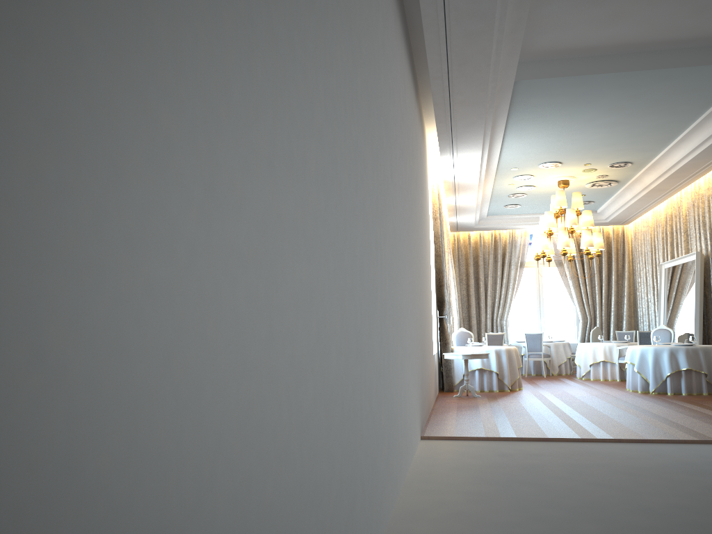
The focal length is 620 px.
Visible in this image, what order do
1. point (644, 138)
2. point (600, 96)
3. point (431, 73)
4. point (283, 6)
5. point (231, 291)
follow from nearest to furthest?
point (231, 291), point (283, 6), point (431, 73), point (600, 96), point (644, 138)

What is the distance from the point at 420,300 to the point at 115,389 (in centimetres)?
669

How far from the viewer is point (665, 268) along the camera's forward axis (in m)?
14.0

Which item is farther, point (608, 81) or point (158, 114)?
point (608, 81)

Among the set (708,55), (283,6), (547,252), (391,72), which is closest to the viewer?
(283,6)

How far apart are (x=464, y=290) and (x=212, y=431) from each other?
1727cm

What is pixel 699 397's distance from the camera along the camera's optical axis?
10271 mm

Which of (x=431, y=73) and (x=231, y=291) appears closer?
(x=231, y=291)

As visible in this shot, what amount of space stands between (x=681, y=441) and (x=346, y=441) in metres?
5.20

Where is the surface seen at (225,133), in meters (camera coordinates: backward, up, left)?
(-1.36, 0.29, 0.29)

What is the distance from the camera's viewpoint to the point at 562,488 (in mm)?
4643

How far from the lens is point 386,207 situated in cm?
430

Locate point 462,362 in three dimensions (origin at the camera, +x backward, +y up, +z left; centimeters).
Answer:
(-1190, -185, -205)

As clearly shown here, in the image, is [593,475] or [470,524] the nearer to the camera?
[470,524]

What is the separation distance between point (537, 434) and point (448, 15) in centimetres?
447

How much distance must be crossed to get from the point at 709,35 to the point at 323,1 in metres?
6.63

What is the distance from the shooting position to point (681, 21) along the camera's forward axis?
690 cm

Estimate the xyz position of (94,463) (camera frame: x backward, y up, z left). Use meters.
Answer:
(-0.84, -0.27, 0.36)

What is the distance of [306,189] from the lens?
2.06 meters

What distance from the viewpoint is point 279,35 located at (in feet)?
5.91

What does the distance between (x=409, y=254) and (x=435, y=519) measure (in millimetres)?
2847

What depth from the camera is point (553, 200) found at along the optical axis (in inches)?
518

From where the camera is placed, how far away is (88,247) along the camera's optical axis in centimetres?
84
